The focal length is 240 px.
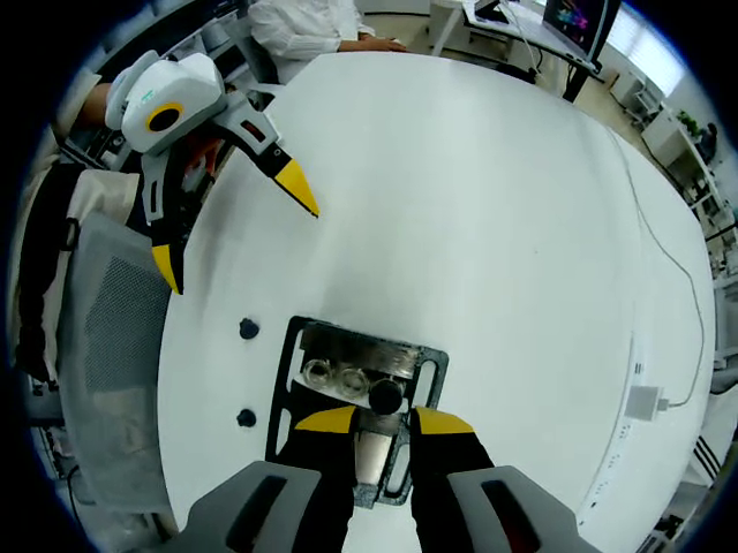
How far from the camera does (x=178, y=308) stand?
0.709ft

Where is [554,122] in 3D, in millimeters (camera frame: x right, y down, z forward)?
(280, -276, 245)

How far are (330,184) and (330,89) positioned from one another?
20.8 cm

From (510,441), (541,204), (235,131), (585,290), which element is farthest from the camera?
(541,204)

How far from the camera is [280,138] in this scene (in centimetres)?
25.3

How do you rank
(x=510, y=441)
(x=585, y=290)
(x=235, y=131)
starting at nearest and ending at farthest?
(x=235, y=131), (x=510, y=441), (x=585, y=290)

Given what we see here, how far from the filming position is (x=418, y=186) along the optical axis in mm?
225

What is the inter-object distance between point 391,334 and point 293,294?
0.094 m

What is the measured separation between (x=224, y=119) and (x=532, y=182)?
311mm

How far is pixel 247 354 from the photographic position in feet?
0.662

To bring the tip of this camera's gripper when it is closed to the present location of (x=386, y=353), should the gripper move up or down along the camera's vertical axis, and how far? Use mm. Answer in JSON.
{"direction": "up", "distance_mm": 23}

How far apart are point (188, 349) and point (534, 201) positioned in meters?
0.418

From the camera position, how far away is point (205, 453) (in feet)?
0.594

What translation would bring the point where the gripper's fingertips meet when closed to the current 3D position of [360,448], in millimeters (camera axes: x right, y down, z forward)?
(-19, 54, 30)

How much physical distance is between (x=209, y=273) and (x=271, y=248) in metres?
0.084

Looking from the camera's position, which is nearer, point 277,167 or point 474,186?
point 277,167

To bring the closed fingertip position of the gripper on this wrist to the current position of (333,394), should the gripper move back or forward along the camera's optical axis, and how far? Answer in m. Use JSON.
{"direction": "forward", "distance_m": 0.020}

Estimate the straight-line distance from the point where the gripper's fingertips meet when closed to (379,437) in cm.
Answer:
5.4

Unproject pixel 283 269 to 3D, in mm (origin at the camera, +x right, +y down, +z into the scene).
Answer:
(-91, -23, 216)

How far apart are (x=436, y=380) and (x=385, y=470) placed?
85mm

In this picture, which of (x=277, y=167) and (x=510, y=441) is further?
(x=510, y=441)

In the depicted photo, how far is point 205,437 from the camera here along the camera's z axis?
0.185 meters

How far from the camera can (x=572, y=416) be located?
0.561ft

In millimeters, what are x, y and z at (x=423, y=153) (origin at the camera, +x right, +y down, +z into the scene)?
(47, -153, 234)

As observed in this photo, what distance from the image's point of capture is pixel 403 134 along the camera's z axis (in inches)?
9.51

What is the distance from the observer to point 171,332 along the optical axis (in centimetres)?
21.1

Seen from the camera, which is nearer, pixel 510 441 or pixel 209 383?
pixel 510 441
